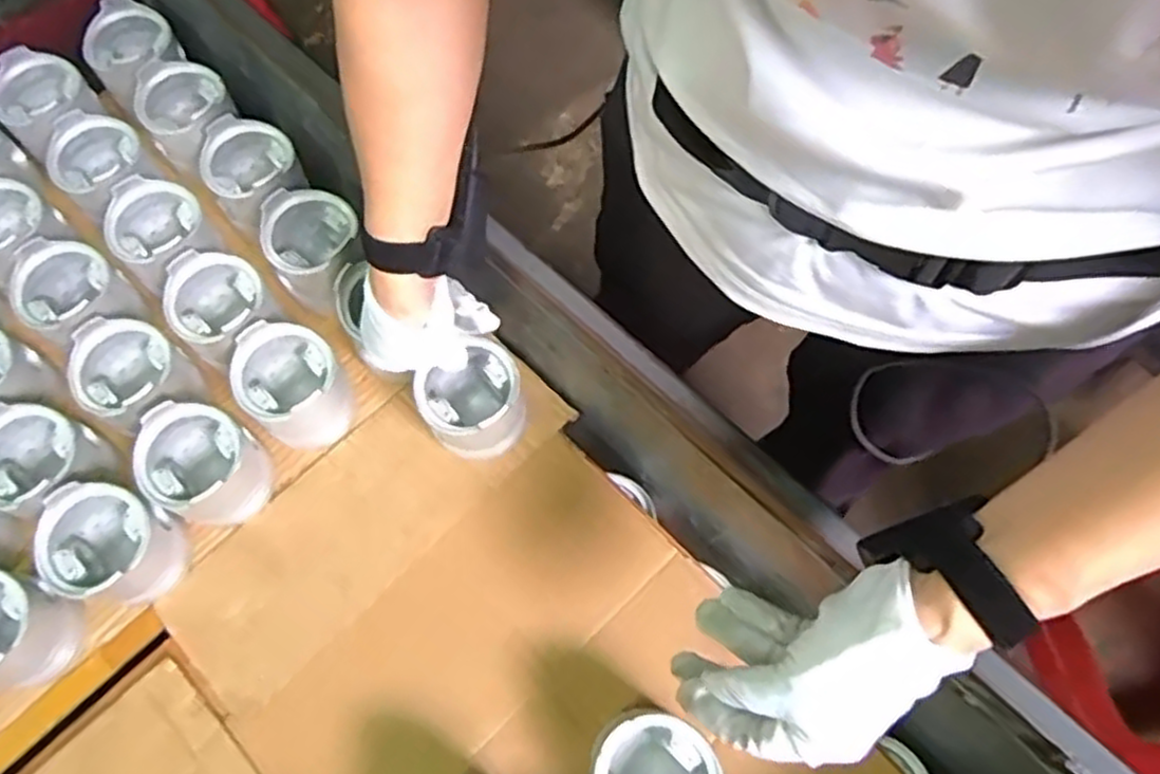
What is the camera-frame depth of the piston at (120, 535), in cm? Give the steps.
Opposite edges: (32, 542), (188, 544)
Actual size parallel to the image plane ≈ 12.5 cm
Size in pixels = √((188 − 32)² + (544 − 542)²) = 156 px
Focal length ≈ 770 px
Depth = focal length × actual size / size in pixels = 770 × 12.5 / 156 = 61.7 cm
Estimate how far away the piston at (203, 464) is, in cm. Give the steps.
Opposite edges: (132, 468), (274, 469)
Actual size parallel to the image plane ≈ 11.8 cm
Size in pixels = √((274 − 132)² + (469 − 468)²) = 142 px
Depth = focal length × actual size / size in pixels = 770 × 11.8 / 142 = 64.0 cm
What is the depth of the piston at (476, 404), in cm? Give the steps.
Opposite edges: (469, 336), (469, 459)
Actual size parallel to the image plane ≈ 10.1 cm
Size in pixels = 459 − 336 = 123 px
Depth = focal length × actual size / size in pixels = 770 × 10.1 / 123 = 63.2 cm
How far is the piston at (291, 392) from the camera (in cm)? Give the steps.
Opposite edges: (291, 322), (291, 447)
Actual size parallel to the image plane ≈ 10.8 cm
Size in pixels = 447 − 322 = 125 px
Depth = focal length × actual size / size in pixels = 770 × 10.8 / 125 = 66.5 cm
